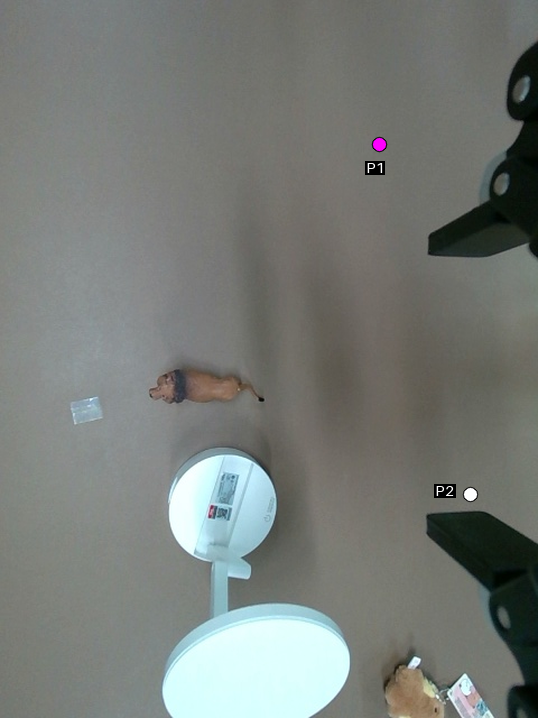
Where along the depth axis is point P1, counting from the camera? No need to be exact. 55 cm or so.
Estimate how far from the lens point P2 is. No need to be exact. Somewhere near 58 cm.
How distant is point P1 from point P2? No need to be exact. About 48 cm apart.
